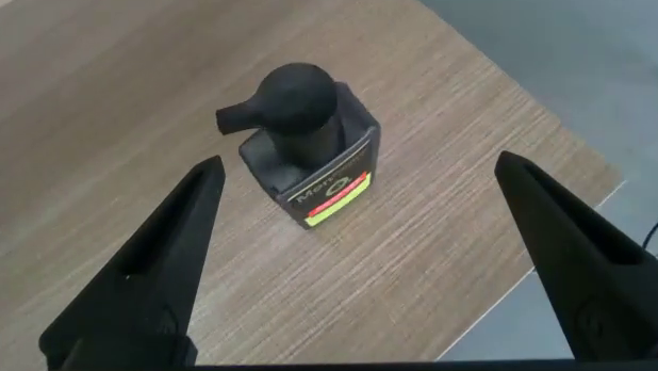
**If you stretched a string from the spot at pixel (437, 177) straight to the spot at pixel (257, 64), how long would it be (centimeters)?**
17.1 centimeters

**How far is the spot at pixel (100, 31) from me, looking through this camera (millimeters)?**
306 millimeters

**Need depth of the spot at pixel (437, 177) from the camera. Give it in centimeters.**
24.9 centimeters

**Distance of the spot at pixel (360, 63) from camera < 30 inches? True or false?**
true

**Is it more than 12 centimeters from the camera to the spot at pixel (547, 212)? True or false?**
false

